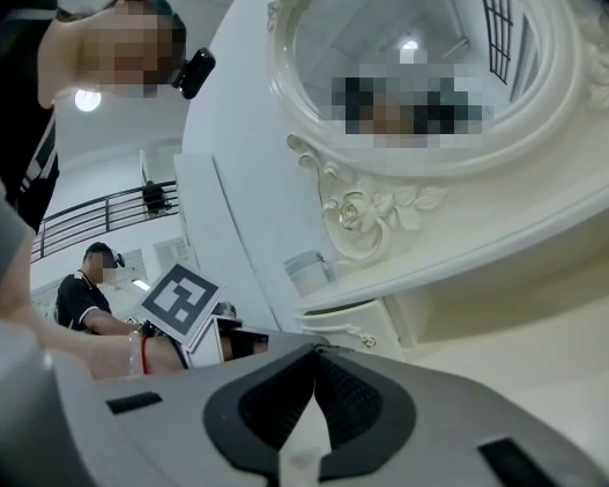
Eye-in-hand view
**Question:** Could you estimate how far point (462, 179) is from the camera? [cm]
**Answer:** 16.1 centimetres

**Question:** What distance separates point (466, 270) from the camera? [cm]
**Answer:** 9.2 centimetres

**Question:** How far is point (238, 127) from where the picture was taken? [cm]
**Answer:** 69.0 centimetres

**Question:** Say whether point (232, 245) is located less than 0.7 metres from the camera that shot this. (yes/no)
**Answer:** No

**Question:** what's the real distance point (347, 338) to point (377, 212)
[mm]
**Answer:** 193 millimetres

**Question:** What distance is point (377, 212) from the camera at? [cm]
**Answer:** 26.4 centimetres

